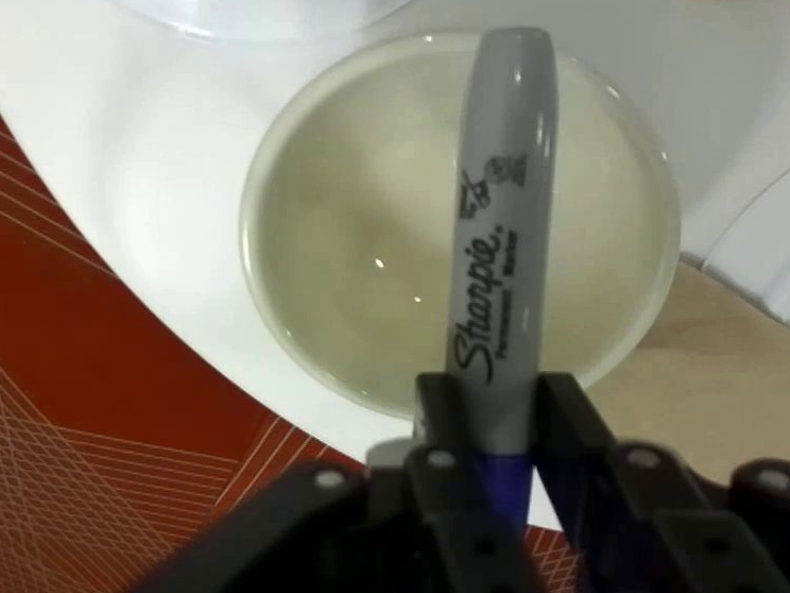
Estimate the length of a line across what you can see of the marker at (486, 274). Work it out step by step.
Physical size ≈ 1.9 cm
Opposite edges: (452, 272), (545, 278)
Apparent size = √((545 - 452)² + (278 - 272)²) = 93 px
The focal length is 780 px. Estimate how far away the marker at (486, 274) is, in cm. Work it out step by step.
Distance from the camera = focal length · physical size / apparent size = 780 · 1.9 / 93 = 15.9 cm
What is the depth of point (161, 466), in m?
0.715
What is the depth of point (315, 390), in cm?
34.7
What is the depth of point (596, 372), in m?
0.257
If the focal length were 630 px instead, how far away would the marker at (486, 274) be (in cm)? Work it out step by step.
Distance from the camera = focal length · physical size / apparent size = 630 · 1.9 / 93 = 12.9 cm
